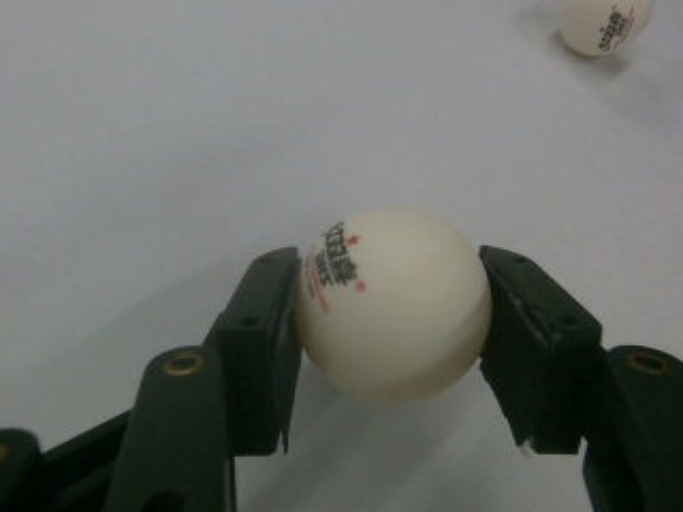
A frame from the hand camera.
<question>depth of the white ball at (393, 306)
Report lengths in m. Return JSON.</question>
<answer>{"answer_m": 0.075}</answer>
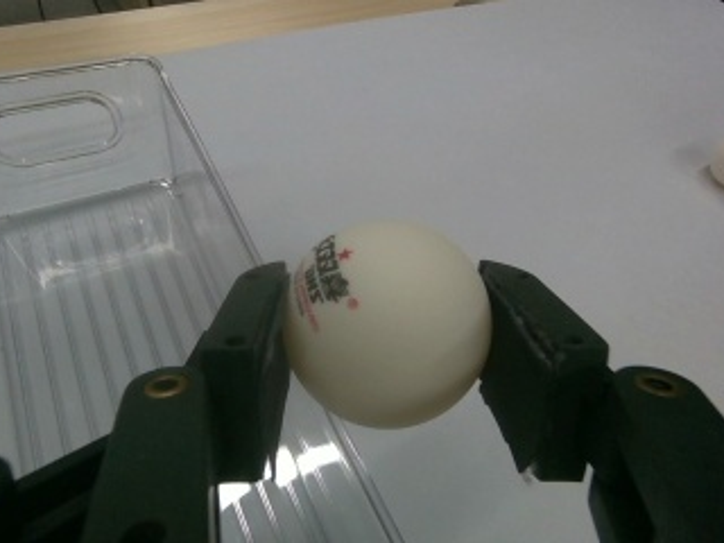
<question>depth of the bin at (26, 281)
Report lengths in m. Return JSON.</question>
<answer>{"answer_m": 0.217}</answer>
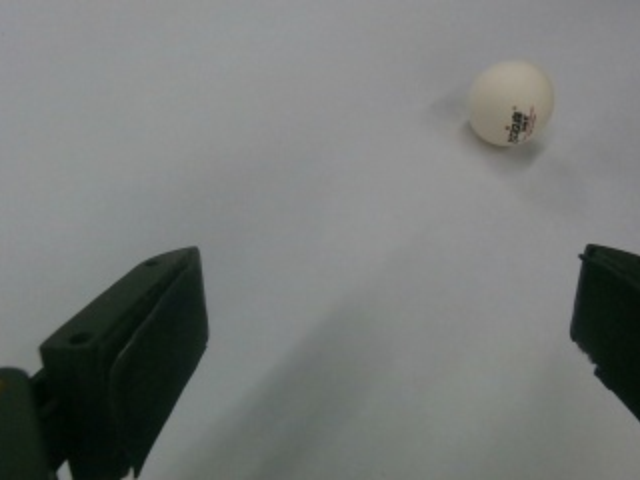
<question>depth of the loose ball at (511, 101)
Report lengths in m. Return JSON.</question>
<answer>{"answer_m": 0.189}</answer>
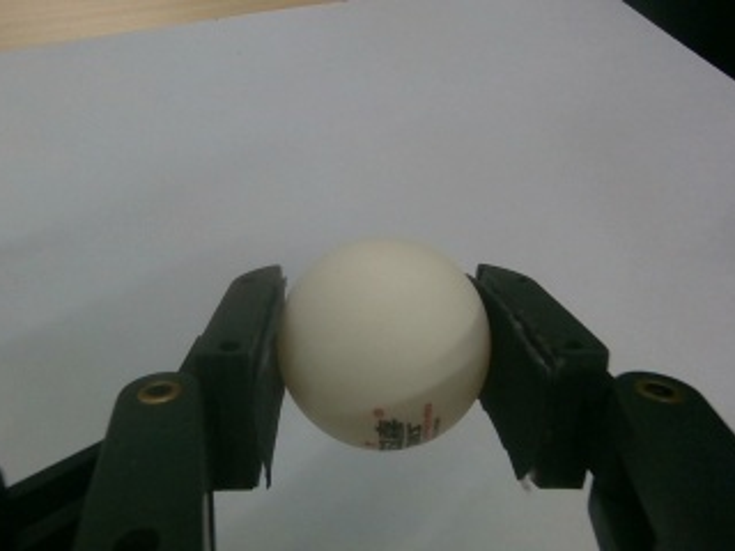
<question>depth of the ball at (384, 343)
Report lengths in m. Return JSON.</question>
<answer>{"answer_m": 0.067}</answer>
